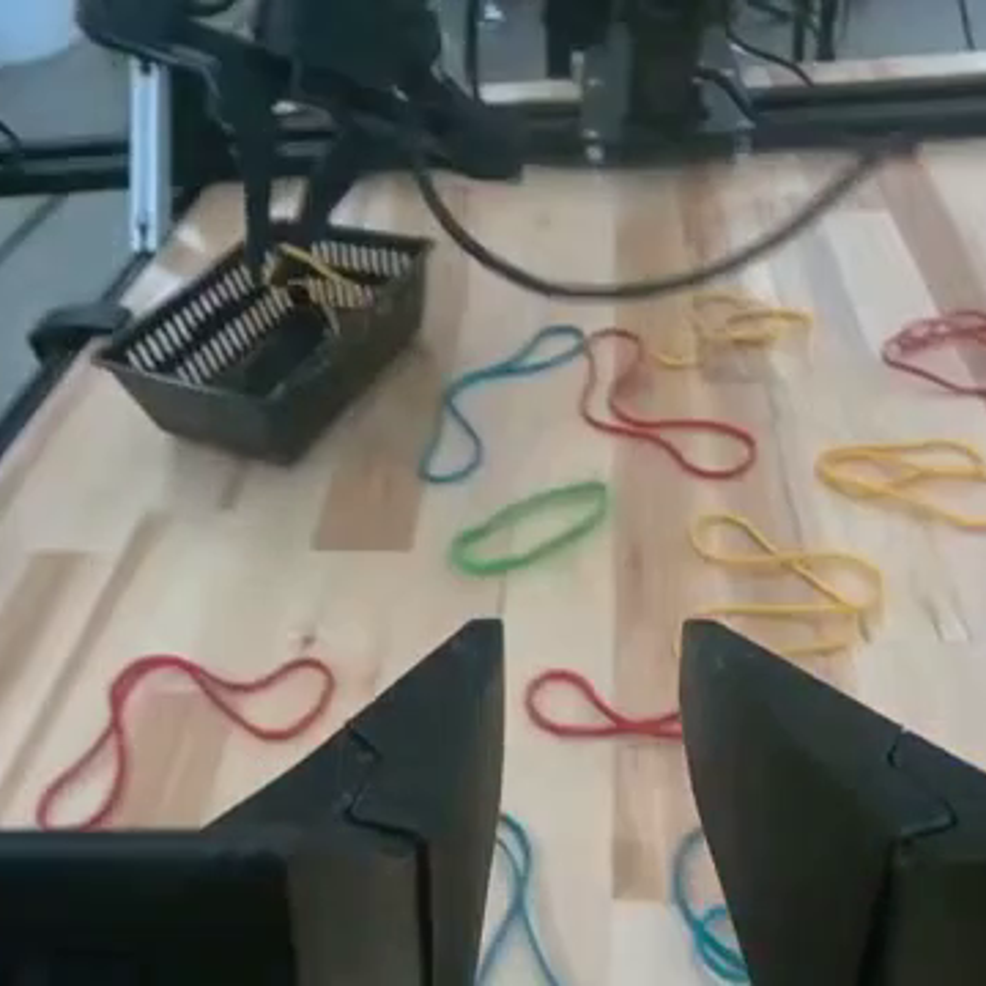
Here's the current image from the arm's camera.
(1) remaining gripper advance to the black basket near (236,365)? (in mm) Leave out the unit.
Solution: 393
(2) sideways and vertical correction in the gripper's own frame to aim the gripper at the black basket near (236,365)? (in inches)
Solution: left: 6.5 / down: 1.9
